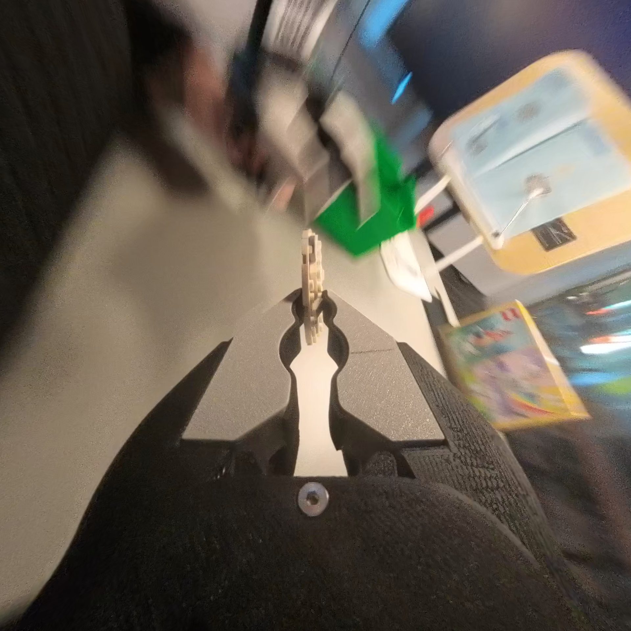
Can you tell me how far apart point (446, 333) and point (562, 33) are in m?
1.390

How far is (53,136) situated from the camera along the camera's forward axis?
4.50 inches

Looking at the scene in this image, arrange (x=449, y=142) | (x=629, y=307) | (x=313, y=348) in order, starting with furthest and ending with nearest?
(x=629, y=307) > (x=449, y=142) > (x=313, y=348)

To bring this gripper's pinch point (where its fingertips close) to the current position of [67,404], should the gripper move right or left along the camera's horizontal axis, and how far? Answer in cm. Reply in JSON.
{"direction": "left", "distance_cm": 12.3}

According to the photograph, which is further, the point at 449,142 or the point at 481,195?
the point at 449,142

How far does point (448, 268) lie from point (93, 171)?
461.4cm

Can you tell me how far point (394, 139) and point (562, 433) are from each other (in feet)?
9.503

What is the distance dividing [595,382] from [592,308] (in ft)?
3.955

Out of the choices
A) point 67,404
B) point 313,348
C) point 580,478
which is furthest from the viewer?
point 580,478

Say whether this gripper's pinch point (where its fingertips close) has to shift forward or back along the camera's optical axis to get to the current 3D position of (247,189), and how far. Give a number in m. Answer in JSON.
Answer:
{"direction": "forward", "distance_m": 0.151}

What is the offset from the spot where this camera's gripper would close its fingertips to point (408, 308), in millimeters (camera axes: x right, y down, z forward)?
(171, 1, 331)

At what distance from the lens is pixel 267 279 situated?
26.4 cm

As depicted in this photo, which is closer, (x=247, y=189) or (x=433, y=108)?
(x=247, y=189)

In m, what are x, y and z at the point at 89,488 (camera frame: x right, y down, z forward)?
(-0.107, 0.082, 0.125)

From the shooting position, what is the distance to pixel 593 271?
3.936m

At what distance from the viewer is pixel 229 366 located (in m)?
0.086

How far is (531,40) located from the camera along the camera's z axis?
1026mm

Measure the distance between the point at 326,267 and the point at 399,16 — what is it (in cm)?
124.8

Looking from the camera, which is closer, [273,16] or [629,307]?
[273,16]

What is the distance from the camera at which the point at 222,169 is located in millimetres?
289

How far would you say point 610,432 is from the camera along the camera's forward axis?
3.748 meters

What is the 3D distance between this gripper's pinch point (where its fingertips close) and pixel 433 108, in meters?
1.517

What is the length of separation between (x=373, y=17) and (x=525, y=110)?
1765mm

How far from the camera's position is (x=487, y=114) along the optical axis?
0.474 m

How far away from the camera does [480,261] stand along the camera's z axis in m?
4.236

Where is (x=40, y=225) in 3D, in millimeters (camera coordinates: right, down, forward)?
(-127, -41, 122)

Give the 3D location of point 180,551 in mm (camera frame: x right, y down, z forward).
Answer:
(-22, 39, 44)
